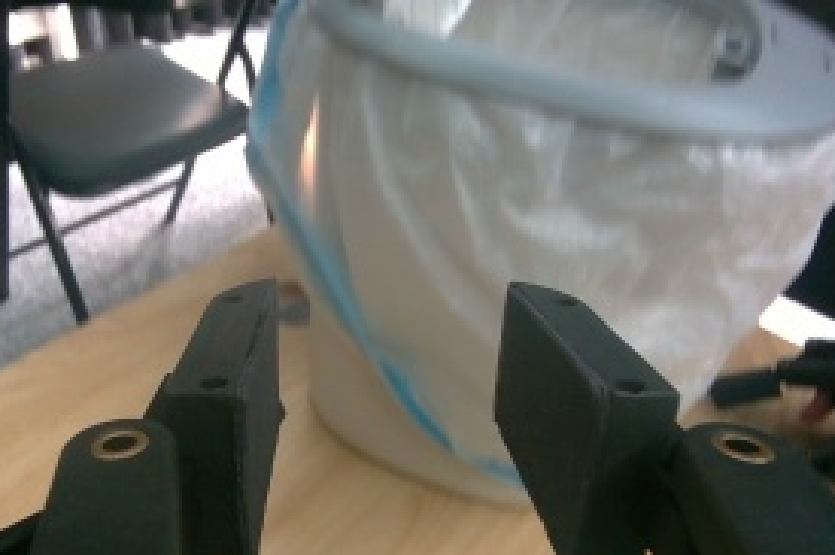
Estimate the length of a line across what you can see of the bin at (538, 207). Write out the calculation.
Real span ≈ 20.7 cm
Edges: (283, 228), (818, 228)
Apparent span = 818 − 283 = 535 px
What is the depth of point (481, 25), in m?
0.345
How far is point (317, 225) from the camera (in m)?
0.284
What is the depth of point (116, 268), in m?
1.415
